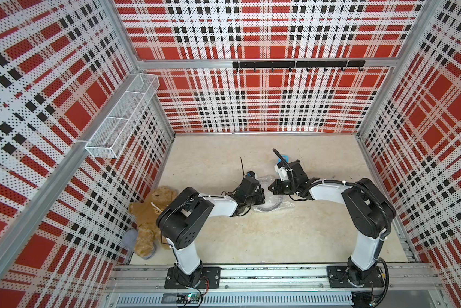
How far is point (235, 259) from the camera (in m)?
0.80
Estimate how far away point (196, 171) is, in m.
1.07
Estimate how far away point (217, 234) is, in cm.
85.9
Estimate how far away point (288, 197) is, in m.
0.85
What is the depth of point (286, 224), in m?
0.89
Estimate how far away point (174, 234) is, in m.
0.47
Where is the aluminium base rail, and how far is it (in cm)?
(263, 285), 74.7 cm
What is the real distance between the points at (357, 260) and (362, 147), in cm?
75.3
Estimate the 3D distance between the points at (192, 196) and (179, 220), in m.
0.07
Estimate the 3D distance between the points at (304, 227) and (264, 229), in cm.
18.1
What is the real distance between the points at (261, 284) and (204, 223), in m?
0.41
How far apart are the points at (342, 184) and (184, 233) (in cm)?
45.0
